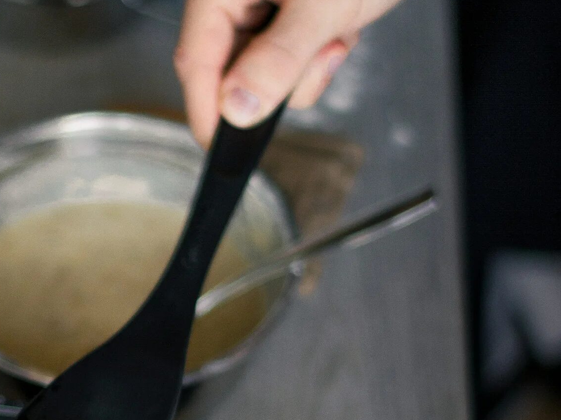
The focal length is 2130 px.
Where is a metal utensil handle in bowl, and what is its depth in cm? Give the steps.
Pixel: (321, 243)
Endpoints: (197, 303), (434, 196)
Span in the image = √((434 − 197)² + (303 − 196)²) = 260 px
True span ≈ 11.7 cm
Depth = focal length × true span / span in the image = 2130 × 11.7 / 260 = 95.8 cm
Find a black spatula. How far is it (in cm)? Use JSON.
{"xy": [156, 334], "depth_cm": 88.2}
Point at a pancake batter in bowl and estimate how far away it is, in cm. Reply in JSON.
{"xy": [89, 283], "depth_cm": 99.8}
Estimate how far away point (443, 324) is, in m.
1.05
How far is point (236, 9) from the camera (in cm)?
97.5
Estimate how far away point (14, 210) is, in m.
1.02
